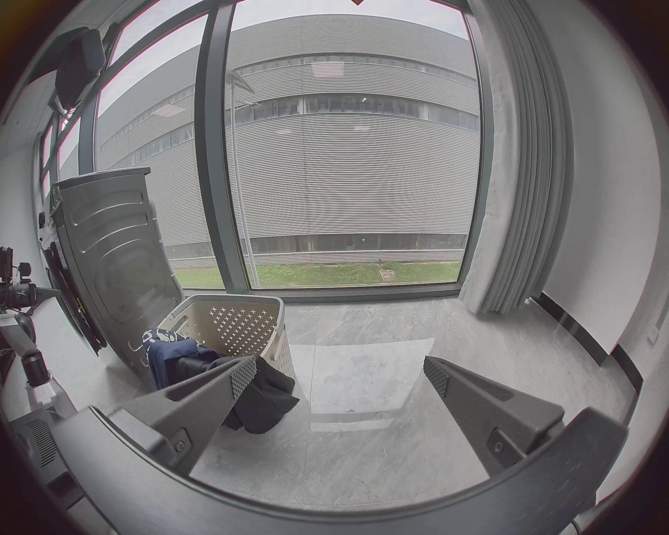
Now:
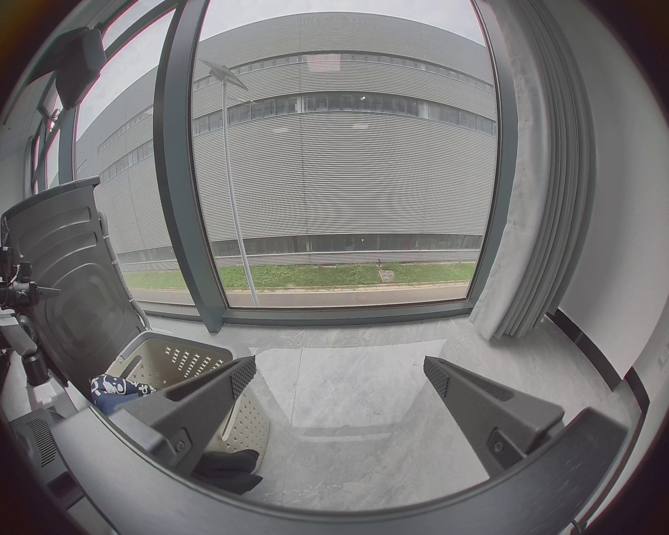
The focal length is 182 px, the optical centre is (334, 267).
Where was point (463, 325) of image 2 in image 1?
[454, 303]
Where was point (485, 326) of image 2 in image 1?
[472, 302]
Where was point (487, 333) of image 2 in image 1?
[474, 308]
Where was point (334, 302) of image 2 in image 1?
[343, 283]
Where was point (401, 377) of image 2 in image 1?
[401, 339]
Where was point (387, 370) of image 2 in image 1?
[389, 334]
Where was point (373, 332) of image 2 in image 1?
[376, 307]
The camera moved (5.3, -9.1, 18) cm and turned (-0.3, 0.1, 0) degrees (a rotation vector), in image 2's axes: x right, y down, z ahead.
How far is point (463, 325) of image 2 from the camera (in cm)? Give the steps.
Same point in image 1: (454, 303)
Lens distortion: too large to triangulate
Depth ≈ 84.2 cm
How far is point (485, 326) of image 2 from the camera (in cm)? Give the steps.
Same point in image 1: (472, 302)
Lens distortion: too large to triangulate
Depth ≈ 69.7 cm
